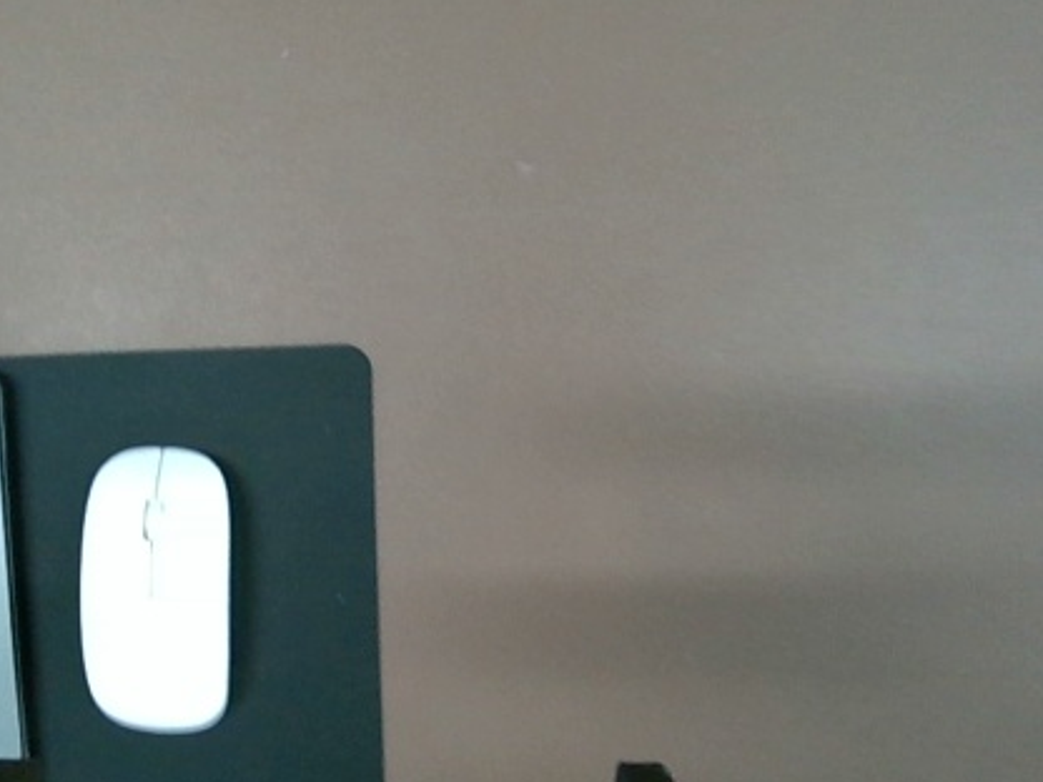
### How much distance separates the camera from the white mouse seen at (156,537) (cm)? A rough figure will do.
38 centimeters.

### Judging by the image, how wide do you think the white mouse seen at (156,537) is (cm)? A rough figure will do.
6 centimeters.

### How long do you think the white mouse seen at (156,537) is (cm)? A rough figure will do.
11 centimeters.

